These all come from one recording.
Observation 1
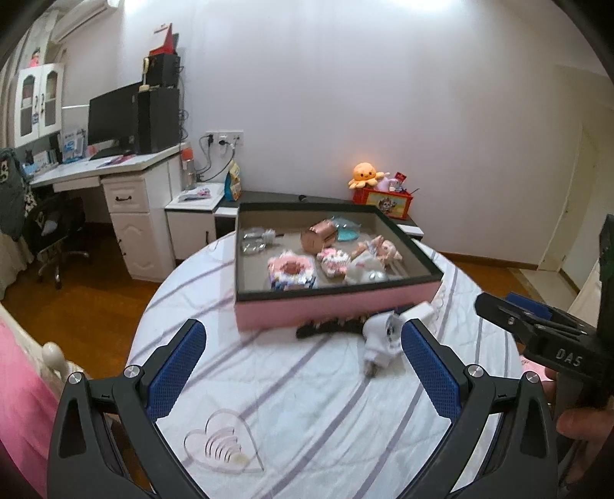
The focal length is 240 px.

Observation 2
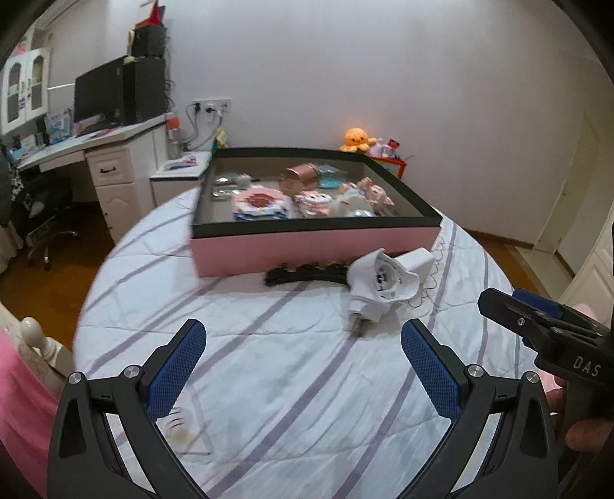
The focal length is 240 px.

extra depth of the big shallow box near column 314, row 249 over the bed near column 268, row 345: 57 millimetres
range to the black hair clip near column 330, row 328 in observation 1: 267 millimetres
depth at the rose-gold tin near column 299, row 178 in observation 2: 318 millimetres
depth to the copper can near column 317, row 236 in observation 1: 373 millimetres
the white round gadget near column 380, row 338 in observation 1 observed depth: 224 millimetres
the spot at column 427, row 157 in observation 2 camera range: 1387 millimetres
